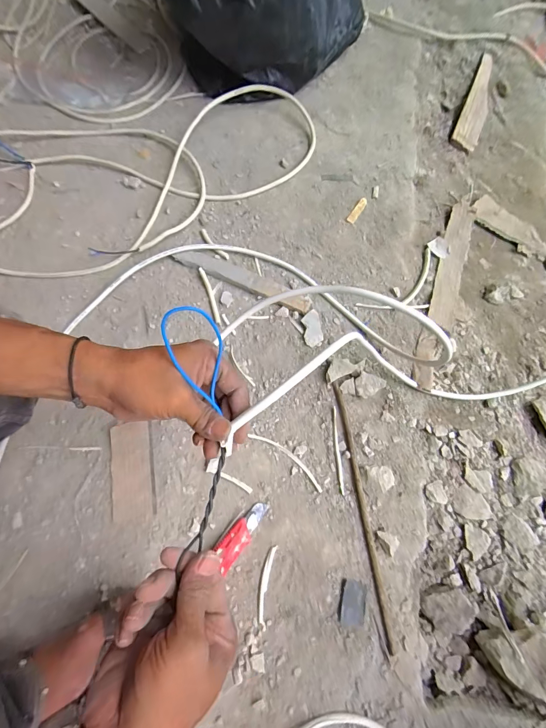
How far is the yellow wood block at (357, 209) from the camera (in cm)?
66.8
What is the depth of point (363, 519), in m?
0.495
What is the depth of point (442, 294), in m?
0.608
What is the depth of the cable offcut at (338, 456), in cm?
53.0
